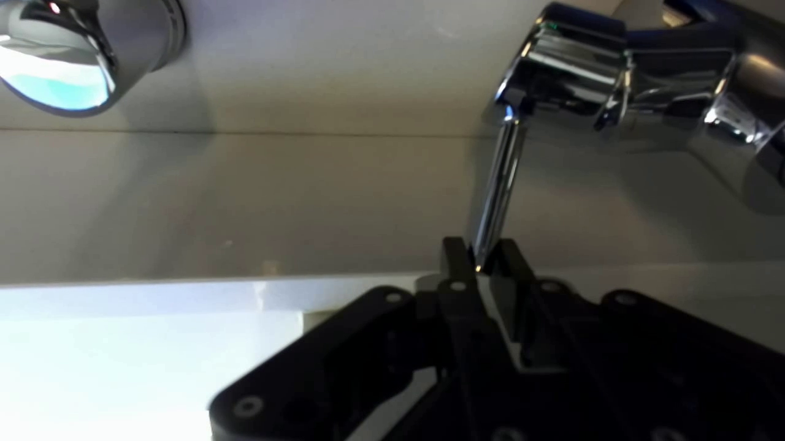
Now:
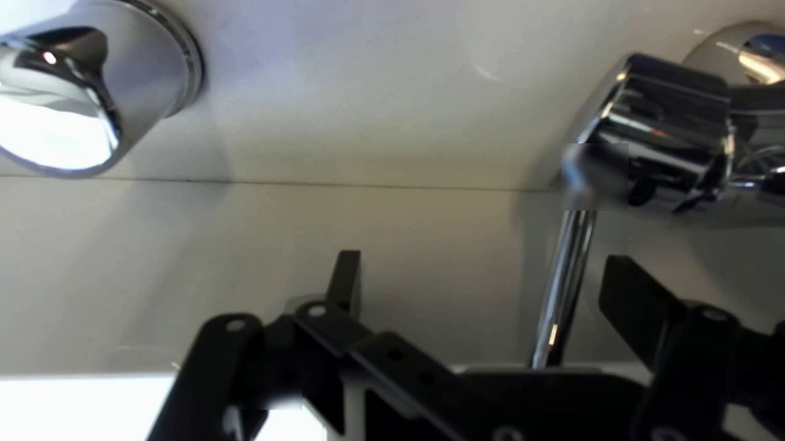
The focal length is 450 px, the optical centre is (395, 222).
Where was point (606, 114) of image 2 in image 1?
[525, 53]
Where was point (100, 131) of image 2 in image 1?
[99, 76]
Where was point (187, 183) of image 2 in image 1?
[174, 134]
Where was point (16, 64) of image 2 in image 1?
[22, 15]
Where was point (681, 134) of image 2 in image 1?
[587, 68]
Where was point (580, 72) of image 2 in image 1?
[521, 26]
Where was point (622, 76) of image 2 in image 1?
[538, 22]
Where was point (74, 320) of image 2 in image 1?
[83, 242]
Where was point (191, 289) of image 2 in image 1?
[183, 218]
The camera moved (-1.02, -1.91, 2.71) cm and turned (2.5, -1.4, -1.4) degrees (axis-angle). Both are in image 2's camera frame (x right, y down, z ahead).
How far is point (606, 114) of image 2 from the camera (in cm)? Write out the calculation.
Same point in image 1: (525, 53)
Lens distortion: small
Without the rotation = (525, 53) rotated by (-2.5, 1.4, 1.4) degrees = (539, 77)
Shift in x = 539 - 606 = -67 px
Pixels from centre = 539 - 395 = 144 px
Depth = (focal length * move right - pixels from centre * move ahead) / shift = (450 * (-1.02) - 144 * 2.71) / (-67) = (-459 - 390.24) / (-67) = -849.24 / (-67) = 12.7 cm
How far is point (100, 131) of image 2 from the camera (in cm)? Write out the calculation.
Same point in image 1: (99, 76)
Lens distortion: small
Without the rotation = (99, 76) rotated by (-2.5, 1.4, 1.4) degrees = (122, 93)
Shift in y = 93 - 131 = -38 px
Pixels from centre = 93 - 222 = -129 px
Depth = (focal length * move down - pixels from centre * move ahead) / shift = (450 * (-1.91) - (-129) * 2.71) / (-38) = (-859.5 - (-349.59)) / (-38) = -509.91 / (-38) = 13.4 cm
